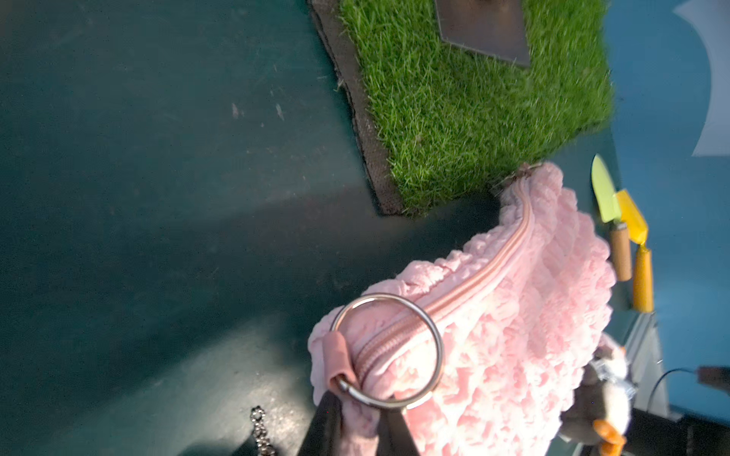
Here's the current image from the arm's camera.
Input: remaining end effector advance to the pink puffy bag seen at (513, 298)?
Output: about 6.0 cm
Input: Left/right offset of the pink puffy bag with respect to the end effector?
Output: right 9.1 cm
